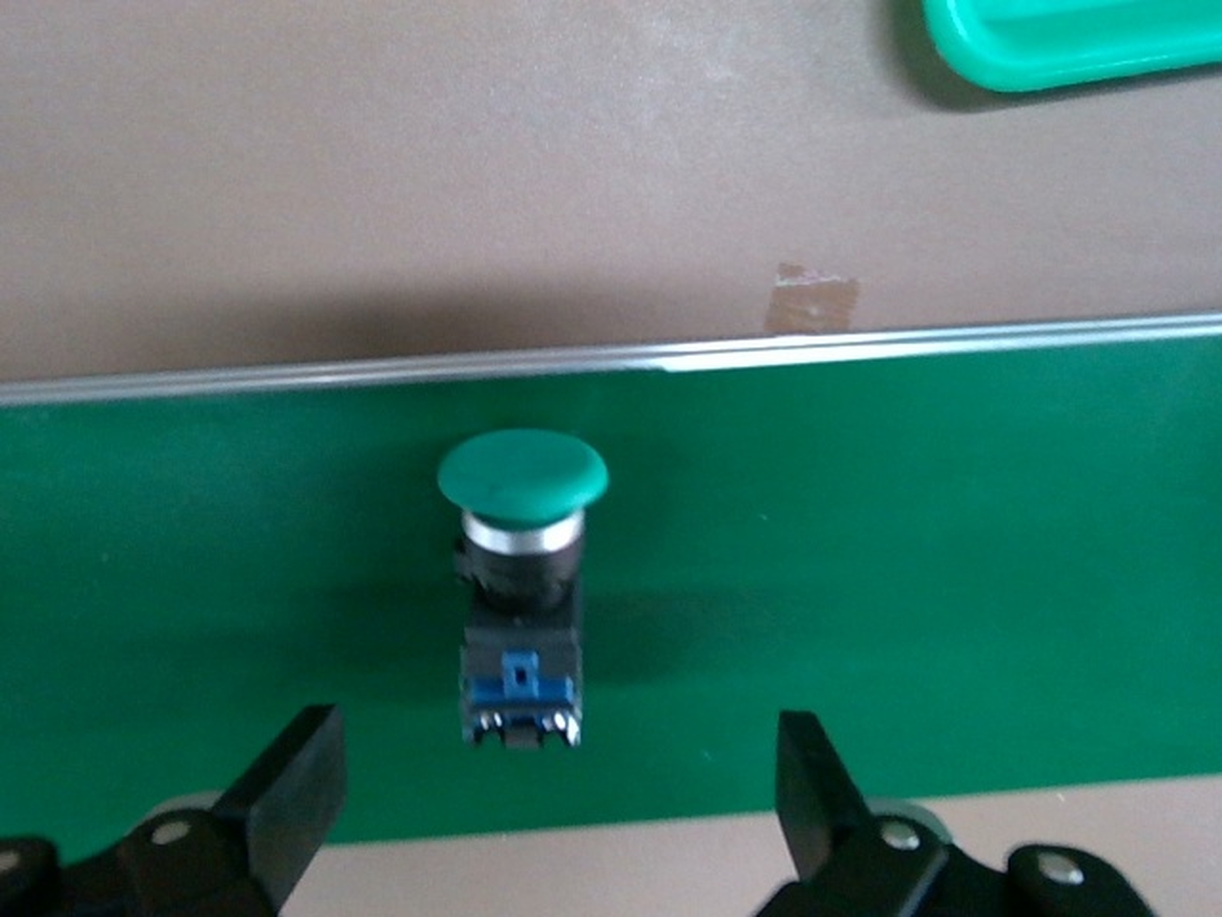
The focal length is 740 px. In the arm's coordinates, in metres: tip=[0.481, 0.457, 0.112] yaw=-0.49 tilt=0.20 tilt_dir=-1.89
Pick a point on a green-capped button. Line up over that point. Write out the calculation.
Green-capped button: pixel (520, 574)
Where the gripper would land: (568, 701)
Offset right in the image ≈ -0.012 m
Offset up in the image ≈ 0.027 m
Image right, in the arm's axes = (cos(yaw), sin(yaw)) = (cos(-0.49), sin(-0.49)) = (0.882, -0.471)
Image up, in the arm's axes = (-sin(yaw), cos(yaw)) = (0.471, 0.882)
Move = offset right · image right + offset up · image up = -0.012 · (0.882, -0.471) + 0.027 · (0.471, 0.882) = (0.002, 0.029) m
Target = tip + move = (0.481, 0.457) + (0.002, 0.029) = (0.483, 0.486) m
Length of the move = √(0.002² + 0.029²) = 0.029 m
Lined up already (within 0.02 m)? 0.029 ≥ 0.02, so no
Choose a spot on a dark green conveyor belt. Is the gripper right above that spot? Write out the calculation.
Dark green conveyor belt: pixel (917, 574)
Where the gripper would land: (568, 701)
Offset right in the image ≈ 0.099 m
Offset up in the image ≈ 0.011 m
Image right, in the arm's axes = (cos(yaw), sin(yaw)) = (cos(-0.49), sin(-0.49)) = (0.882, -0.471)
Image up, in the arm's axes = (-sin(yaw), cos(yaw)) = (0.471, 0.882)
Move = offset right · image right + offset up · image up = 0.099 · (0.882, -0.471) + 0.011 · (0.471, 0.882) = (0.092, -0.037) m
Target = tip + move = (0.481, 0.457) + (0.092, -0.037) = (0.573, 0.420) m
Length of the move = √(0.092² + (-0.037)²) = 0.099 m
Lined up (within 0.02 m)? 0.099 ≥ 0.02, so no
